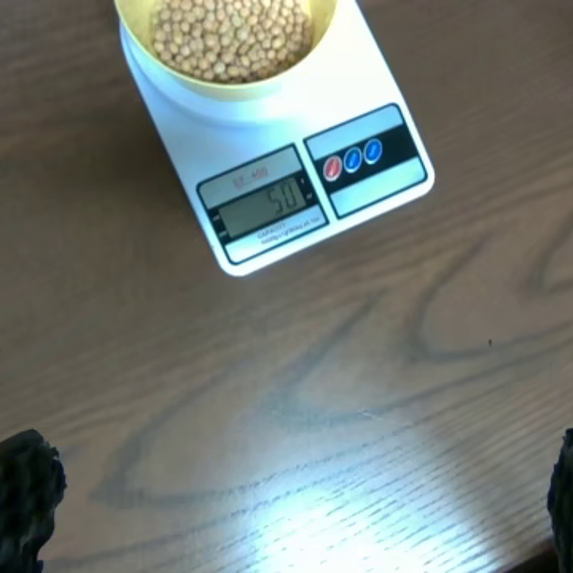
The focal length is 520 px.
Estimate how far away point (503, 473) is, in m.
0.338
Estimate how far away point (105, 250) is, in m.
0.327
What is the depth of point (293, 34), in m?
0.301
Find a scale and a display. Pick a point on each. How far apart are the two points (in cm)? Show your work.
Scale: at (301, 159), depth ≈ 32.5 cm
Display: at (272, 201), depth ≈ 32.2 cm
Offset across the image ≈ 3.2 cm
Depth offset = 32.5 - 32.2 = 0.3 cm
Straight-line distance = sqrt(offset across the image^2 + depth offset^2) = sqrt(3.2^2 + 0.3^2) = 3.2 cm
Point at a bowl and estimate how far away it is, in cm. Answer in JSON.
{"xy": [255, 89], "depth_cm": 27.7}
